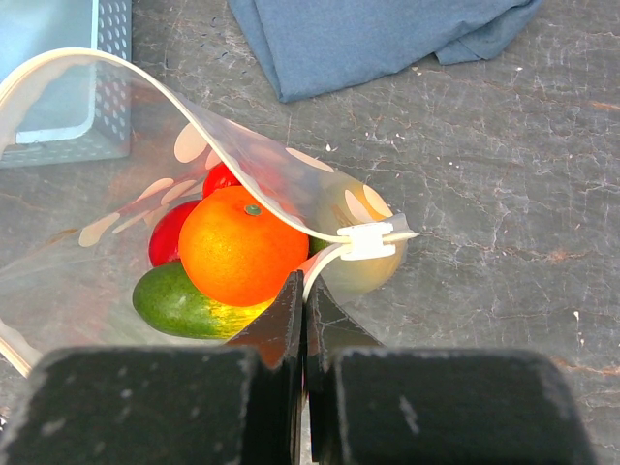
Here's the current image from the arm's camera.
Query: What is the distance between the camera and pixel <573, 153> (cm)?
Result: Roughly 37.8 centimeters from the viewpoint.
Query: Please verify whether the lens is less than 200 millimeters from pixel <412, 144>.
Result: no
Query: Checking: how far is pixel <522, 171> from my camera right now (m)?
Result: Close to 0.376 meters.
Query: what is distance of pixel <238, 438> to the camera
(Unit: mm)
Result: Maybe 31 millimeters.
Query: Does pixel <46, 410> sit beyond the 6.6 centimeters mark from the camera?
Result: no
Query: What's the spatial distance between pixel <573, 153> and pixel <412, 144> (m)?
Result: Just about 0.162 meters.
